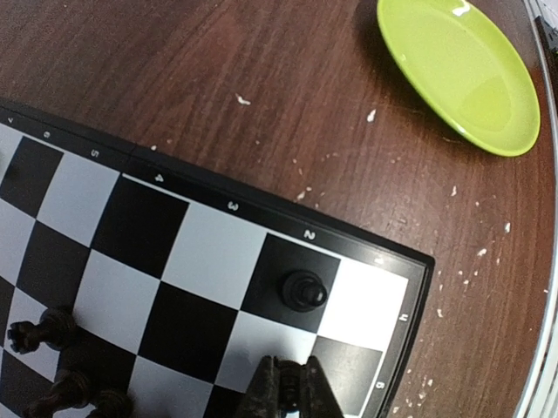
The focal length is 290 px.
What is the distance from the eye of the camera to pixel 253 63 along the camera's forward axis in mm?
142

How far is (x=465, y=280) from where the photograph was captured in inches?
5.63

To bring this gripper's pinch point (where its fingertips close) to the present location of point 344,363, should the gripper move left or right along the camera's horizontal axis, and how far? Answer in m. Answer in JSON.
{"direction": "right", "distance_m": 0.022}

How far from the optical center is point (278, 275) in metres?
0.109

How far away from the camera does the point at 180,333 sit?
0.325 feet

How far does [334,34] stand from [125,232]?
159mm

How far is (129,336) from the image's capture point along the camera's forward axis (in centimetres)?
9.5

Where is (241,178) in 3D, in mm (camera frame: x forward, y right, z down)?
(130, -21, -17)

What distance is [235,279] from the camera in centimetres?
10.6

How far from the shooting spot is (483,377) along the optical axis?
0.445 ft

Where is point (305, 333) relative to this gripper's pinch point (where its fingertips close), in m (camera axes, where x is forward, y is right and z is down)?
(0.014, 0.006, -0.008)

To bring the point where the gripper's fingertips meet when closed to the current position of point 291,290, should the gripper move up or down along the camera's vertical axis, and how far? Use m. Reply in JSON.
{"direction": "up", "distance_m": 0.027}

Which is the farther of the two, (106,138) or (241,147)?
(241,147)

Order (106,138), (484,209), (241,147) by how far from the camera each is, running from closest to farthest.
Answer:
(106,138) < (241,147) < (484,209)

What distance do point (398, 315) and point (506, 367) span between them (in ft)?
0.384

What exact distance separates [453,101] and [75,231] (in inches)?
8.57

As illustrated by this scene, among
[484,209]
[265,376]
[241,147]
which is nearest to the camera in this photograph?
[265,376]

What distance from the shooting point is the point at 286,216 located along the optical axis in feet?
0.375

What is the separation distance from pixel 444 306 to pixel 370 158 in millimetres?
88

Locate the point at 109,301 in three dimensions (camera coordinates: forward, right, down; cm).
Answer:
(9.6, -6.8, 3.2)

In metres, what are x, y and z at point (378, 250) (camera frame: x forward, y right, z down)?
(0.119, 0.038, 0.014)

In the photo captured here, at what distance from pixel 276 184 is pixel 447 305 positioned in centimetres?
11.1

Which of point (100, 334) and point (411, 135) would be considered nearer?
point (100, 334)

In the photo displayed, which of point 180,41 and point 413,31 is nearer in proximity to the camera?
point 180,41

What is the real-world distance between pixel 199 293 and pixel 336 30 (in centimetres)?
16.8

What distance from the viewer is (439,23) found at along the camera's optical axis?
172mm

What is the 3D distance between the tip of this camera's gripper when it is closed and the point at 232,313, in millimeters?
29
